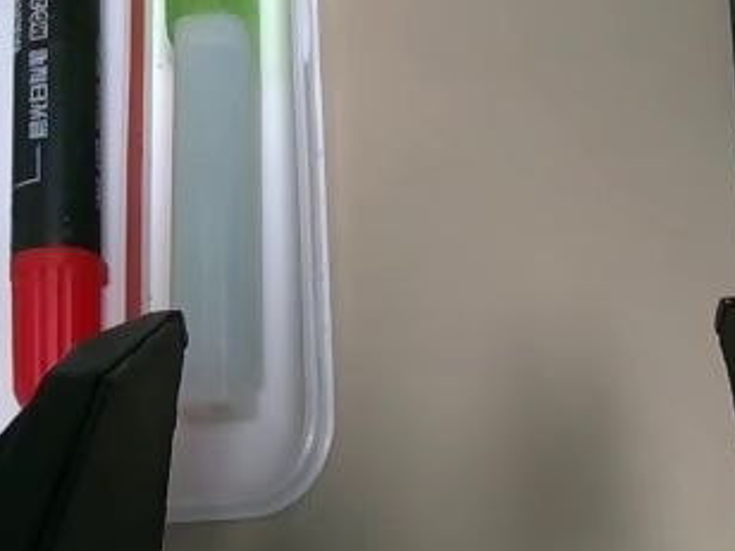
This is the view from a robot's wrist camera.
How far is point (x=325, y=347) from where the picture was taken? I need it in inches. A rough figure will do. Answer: 7 inches
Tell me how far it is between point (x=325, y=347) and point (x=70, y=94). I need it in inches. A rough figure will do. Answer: 3 inches
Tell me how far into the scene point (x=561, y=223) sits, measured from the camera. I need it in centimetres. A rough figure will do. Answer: 20 centimetres
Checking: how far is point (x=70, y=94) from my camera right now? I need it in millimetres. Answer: 198 millimetres
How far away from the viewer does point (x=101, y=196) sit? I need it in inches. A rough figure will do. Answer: 8 inches
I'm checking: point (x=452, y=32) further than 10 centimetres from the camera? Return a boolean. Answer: true
